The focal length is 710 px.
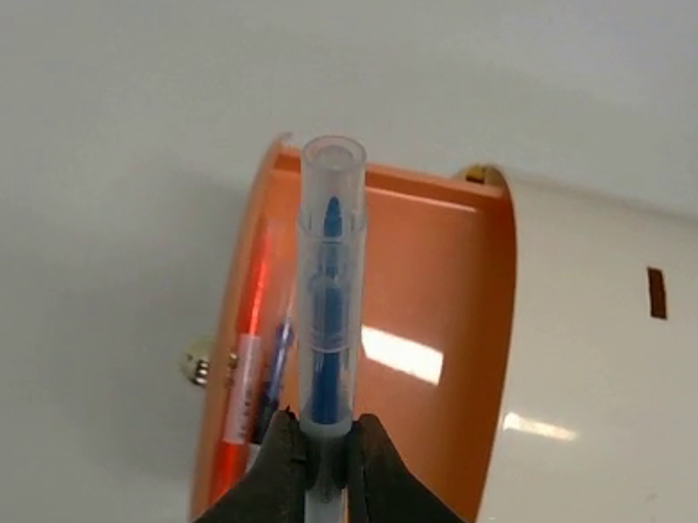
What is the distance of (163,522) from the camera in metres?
0.468

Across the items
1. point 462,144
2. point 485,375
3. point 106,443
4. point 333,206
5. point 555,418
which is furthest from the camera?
point 462,144

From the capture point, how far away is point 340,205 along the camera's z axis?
11.2 centimetres

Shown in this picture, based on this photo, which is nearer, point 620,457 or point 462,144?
point 620,457

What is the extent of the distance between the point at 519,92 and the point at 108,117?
0.963 feet

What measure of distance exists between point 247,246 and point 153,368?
24.8cm

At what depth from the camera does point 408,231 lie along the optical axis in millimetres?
320

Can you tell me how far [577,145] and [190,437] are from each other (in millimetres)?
347

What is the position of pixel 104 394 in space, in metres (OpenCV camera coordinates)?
(-0.168, 0.092, 0.474)

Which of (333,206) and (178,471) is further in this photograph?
(178,471)

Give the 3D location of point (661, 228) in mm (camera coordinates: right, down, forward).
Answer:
(130, -13, 295)

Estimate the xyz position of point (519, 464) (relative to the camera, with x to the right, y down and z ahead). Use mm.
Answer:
(60, 71, 242)

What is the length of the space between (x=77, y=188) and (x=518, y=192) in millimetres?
326

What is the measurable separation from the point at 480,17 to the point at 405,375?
32.2 cm

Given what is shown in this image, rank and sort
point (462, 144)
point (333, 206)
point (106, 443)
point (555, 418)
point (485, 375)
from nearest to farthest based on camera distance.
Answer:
point (333, 206) → point (555, 418) → point (485, 375) → point (106, 443) → point (462, 144)

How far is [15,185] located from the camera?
48.7cm

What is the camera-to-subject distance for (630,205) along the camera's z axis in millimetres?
317

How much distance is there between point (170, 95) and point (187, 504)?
0.284m

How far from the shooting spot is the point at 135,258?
48.7cm

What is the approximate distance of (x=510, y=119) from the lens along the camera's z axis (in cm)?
52.2

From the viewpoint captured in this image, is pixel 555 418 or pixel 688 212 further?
pixel 688 212

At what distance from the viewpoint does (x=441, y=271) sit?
0.318 meters

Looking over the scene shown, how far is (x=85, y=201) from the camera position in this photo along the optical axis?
489mm
